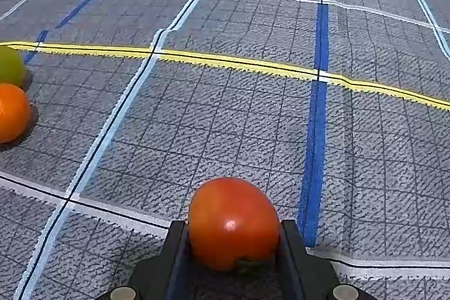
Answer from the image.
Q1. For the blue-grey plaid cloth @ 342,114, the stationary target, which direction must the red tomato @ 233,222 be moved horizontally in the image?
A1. right

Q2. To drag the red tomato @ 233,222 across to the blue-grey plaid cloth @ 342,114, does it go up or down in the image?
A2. up

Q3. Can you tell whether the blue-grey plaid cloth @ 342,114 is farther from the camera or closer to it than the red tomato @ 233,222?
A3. farther

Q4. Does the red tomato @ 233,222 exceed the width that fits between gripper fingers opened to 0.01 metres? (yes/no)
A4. Yes.

